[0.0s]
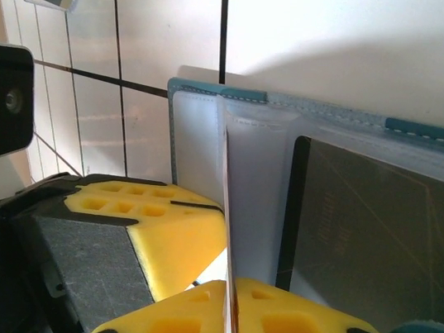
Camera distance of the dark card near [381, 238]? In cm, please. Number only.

8.4

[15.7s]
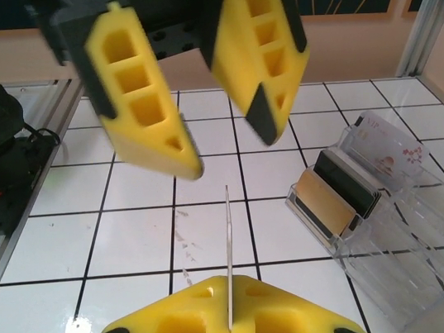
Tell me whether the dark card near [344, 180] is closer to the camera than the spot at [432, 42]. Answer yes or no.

yes

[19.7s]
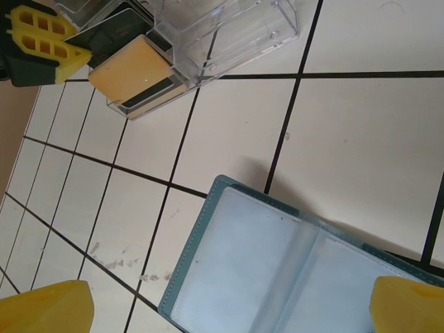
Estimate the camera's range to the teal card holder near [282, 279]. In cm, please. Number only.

18.8

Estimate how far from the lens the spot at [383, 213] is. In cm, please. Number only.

17.3

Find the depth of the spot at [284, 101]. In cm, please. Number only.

23.2

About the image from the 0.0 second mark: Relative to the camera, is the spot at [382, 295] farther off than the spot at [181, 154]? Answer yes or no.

no

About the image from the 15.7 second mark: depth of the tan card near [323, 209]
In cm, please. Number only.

39.1

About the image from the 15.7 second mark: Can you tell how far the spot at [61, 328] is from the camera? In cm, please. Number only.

33.0

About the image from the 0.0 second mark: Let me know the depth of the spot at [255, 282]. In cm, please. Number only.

8.4

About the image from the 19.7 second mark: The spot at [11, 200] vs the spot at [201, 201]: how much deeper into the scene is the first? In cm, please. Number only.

26.5

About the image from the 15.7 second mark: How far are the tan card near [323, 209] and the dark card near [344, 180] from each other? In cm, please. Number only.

4.2

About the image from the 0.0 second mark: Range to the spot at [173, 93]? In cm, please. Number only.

15.5

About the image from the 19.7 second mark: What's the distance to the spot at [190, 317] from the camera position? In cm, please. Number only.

20.5

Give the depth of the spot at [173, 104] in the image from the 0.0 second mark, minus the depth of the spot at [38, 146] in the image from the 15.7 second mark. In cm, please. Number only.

-37.9

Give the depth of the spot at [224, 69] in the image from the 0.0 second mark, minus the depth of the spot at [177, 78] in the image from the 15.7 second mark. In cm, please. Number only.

-58.9

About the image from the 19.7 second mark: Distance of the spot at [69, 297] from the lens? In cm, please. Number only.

8.2

